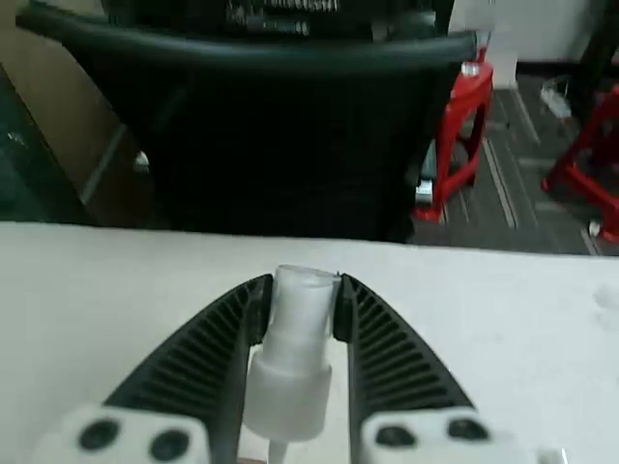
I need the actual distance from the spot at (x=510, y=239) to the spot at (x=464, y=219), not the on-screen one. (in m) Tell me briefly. Just about 0.15 m.
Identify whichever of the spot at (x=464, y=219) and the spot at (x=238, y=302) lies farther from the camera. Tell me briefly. It would be the spot at (x=464, y=219).
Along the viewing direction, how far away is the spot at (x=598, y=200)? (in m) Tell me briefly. That's 1.37 m.
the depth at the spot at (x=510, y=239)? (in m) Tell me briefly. Approximately 1.37 m.
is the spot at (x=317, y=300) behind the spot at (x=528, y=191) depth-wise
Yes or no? No
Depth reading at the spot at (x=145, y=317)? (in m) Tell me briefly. 0.45 m from the camera.
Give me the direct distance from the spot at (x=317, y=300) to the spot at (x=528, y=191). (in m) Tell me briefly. Just about 1.56 m.
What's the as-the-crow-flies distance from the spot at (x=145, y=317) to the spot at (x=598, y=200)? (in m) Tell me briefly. Roughly 1.41 m in a straight line.
